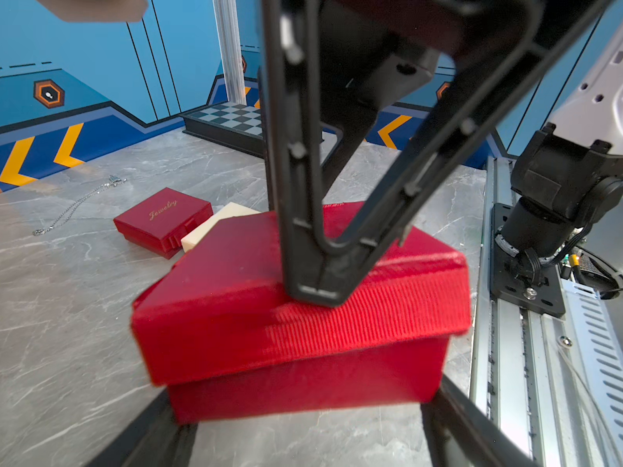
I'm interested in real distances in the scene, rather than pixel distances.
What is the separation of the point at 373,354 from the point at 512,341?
11.12 inches

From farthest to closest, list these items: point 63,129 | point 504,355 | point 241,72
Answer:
1. point 241,72
2. point 63,129
3. point 504,355

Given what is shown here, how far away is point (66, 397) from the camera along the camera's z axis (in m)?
0.22

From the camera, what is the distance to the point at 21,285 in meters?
0.30

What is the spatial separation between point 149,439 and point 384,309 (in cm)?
6.2

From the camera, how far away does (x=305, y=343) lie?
0.07 m

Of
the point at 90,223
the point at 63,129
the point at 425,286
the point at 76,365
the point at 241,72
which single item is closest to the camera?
the point at 425,286

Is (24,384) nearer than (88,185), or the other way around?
(24,384)

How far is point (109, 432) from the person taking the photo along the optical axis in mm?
202

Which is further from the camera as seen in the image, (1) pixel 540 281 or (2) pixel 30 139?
(2) pixel 30 139

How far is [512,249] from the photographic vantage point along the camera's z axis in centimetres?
33.8

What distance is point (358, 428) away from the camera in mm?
209

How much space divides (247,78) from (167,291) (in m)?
0.88

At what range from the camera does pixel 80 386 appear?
0.22m

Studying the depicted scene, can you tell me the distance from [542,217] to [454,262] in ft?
1.08

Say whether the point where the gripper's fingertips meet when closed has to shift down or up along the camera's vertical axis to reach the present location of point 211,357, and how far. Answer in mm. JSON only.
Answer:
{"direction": "up", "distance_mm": 20}

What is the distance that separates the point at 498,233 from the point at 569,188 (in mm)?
112

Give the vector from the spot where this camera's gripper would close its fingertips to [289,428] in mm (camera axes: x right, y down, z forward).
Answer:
(-18, 94, 112)

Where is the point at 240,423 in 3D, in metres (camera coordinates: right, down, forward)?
(-0.056, 0.140, 0.209)

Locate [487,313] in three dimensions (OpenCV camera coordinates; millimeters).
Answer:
(196, 83, 293)

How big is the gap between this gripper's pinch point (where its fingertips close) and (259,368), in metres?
0.03

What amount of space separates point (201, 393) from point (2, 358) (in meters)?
0.31

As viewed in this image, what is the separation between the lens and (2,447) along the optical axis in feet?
0.63

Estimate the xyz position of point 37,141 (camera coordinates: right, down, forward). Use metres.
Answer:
(-0.508, -0.160, 0.482)

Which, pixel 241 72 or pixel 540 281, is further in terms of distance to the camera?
pixel 241 72

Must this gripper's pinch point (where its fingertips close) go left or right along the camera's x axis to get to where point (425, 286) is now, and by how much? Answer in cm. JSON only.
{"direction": "right", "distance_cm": 2.8}

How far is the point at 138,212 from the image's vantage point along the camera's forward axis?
13.43 inches
